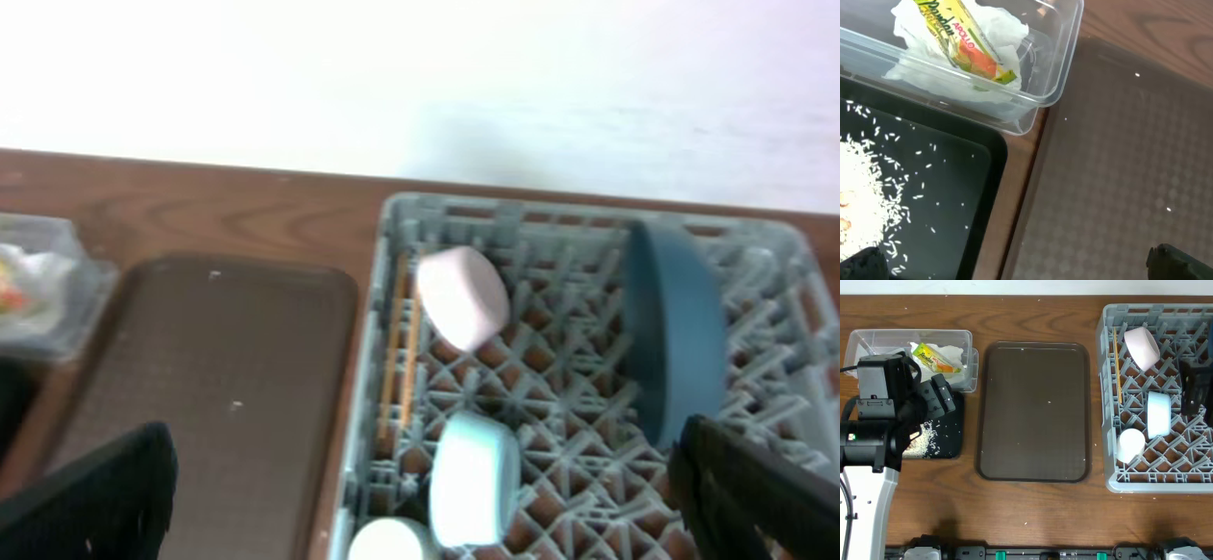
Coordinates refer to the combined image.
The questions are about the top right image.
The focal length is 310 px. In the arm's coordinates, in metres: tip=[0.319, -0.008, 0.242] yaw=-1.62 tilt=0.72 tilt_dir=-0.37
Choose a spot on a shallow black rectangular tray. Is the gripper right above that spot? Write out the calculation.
Shallow black rectangular tray: pixel (965, 179)
Spot straight below the gripper: (951, 233)
Error right in the image ~ 0.012 m
Error up in the image ~ 0.057 m
Image right, in the arm's axes = (cos(yaw), sin(yaw)) = (cos(-1.62), sin(-1.62)) = (-0.049, -0.999)
Image up, in the arm's axes = (-sin(yaw), cos(yaw)) = (0.999, -0.049)
Move = error right * image right + error up * image up = 0.012 * (-0.049, -0.999) + 0.057 * (0.999, -0.049) = (0.056, -0.015) m
Target = tip + move = (0.319, -0.008) + (0.056, -0.015) = (0.375, -0.023) m
Length of the move = sqrt(0.056**2 + (-0.015)**2) = 0.058 m
Lined up (within 0.02 m)? 0.058 >= 0.02, so no
